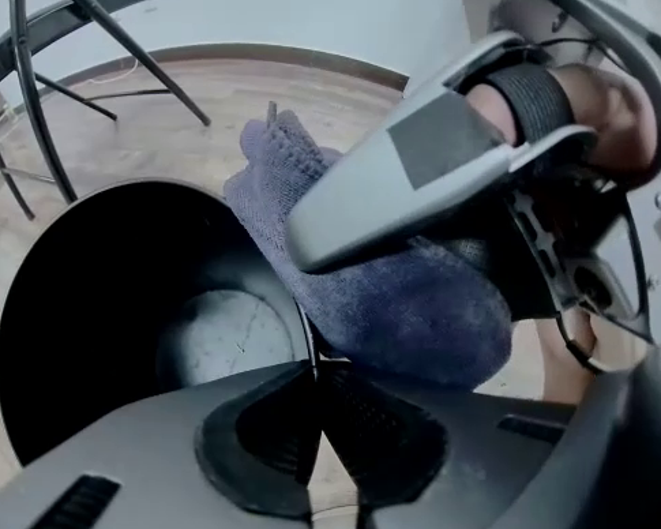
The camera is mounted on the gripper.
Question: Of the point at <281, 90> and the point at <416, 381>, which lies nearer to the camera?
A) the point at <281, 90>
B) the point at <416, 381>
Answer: B

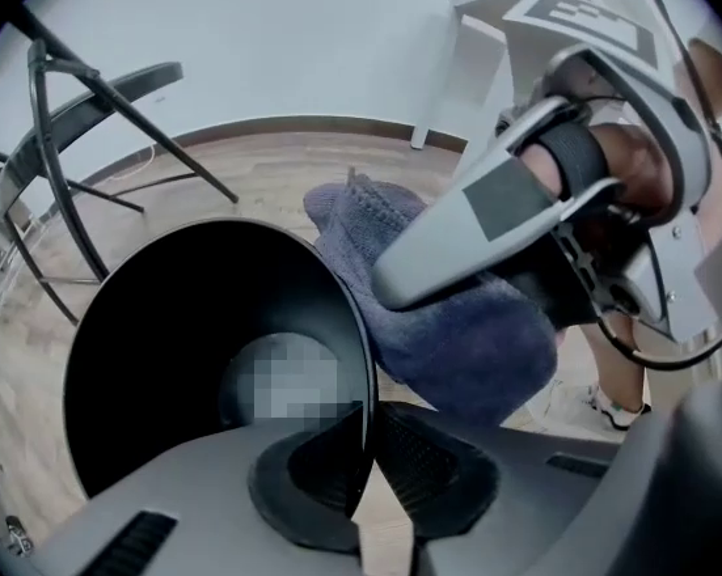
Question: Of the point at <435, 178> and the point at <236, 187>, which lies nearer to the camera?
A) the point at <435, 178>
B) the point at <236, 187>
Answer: B

